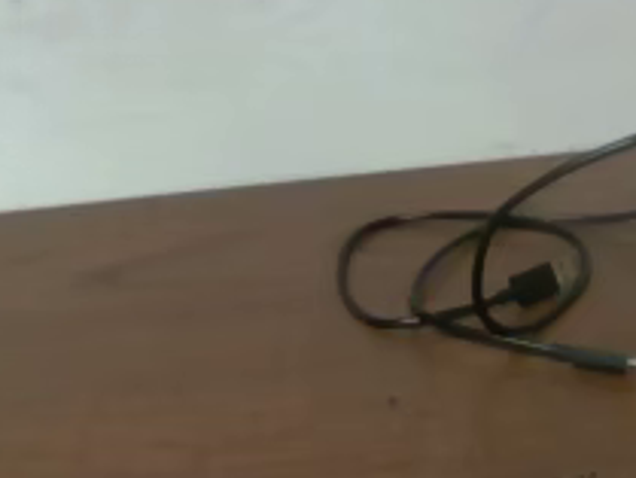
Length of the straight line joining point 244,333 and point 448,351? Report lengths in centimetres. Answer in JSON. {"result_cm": 9.6}
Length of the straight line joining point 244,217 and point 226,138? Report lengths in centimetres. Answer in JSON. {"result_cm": 6.0}
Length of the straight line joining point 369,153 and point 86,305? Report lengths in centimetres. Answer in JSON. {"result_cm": 20.5}
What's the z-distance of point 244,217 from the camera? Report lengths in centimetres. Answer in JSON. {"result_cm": 57.5}
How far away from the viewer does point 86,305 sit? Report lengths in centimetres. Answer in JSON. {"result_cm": 50.3}
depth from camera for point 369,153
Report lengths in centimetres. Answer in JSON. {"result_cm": 61.4}
